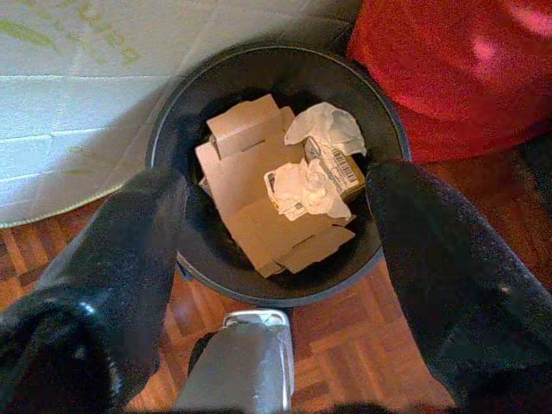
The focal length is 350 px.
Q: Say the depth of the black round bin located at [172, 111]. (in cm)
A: 41.4
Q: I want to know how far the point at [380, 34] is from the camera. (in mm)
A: 329
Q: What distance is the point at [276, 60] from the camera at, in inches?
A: 16.9
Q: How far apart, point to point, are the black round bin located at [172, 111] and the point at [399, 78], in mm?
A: 260
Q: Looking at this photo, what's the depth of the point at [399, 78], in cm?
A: 35.6
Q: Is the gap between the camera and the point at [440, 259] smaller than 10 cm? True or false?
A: True
